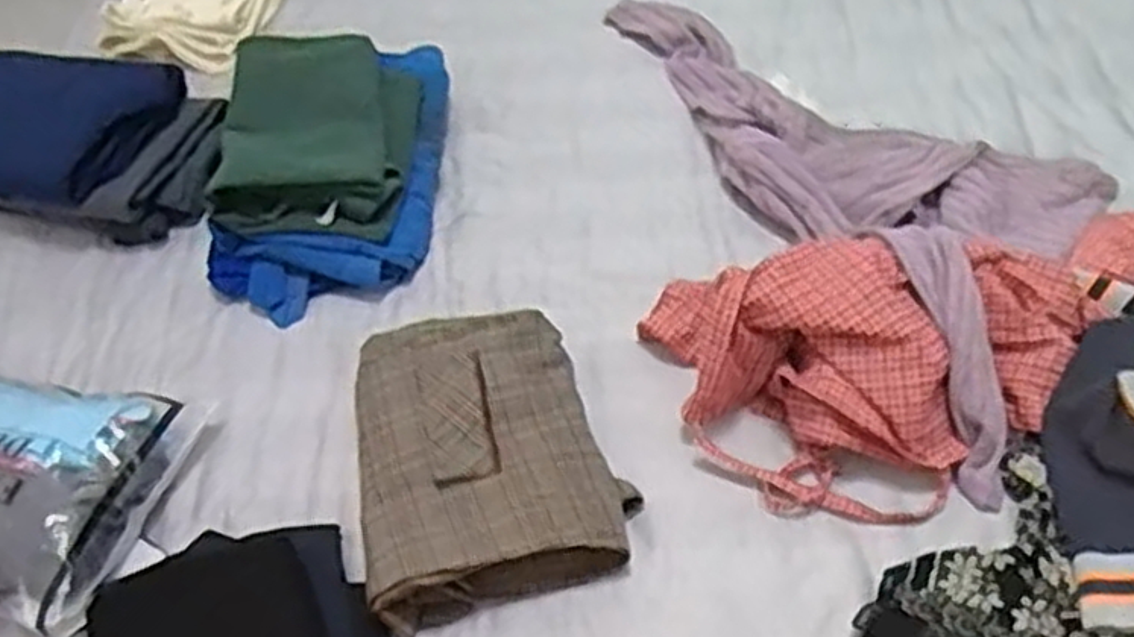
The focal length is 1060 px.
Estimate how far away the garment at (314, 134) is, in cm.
114.7
